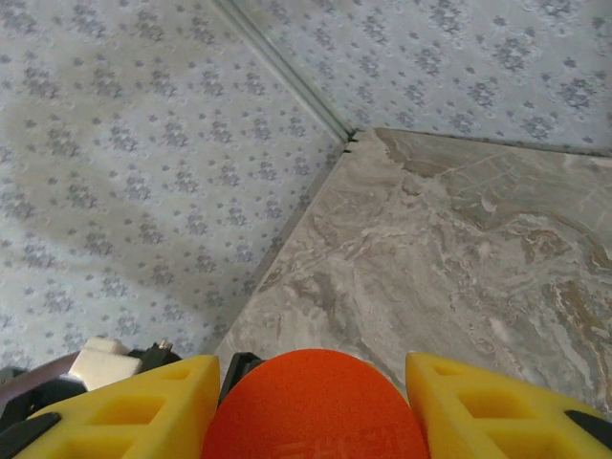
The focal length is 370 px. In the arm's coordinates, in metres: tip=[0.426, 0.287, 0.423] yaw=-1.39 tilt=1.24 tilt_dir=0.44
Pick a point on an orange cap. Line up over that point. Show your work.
Orange cap: pixel (311, 404)
Spot straight below the gripper: (311, 371)
Offset right in the image ~ 0.003 m
Offset up in the image ~ -0.010 m
Image right, in the arm's axes = (cos(yaw), sin(yaw)) = (cos(-1.39), sin(-1.39)) = (0.180, -0.984)
Image up, in the arm's axes = (-sin(yaw), cos(yaw)) = (0.984, 0.180)
Move = offset right * image right + offset up * image up = 0.003 * (0.180, -0.984) + (-0.010) * (0.984, 0.180) = (-0.009, -0.005) m
Target = tip + move = (0.426, 0.287) + (-0.009, -0.005) = (0.417, 0.282) m
Length of the move = sqrt((-0.009)**2 + (-0.005)**2) = 0.010 m
Lined up already (within 0.02 m)? 0.010 < 0.02, so yes
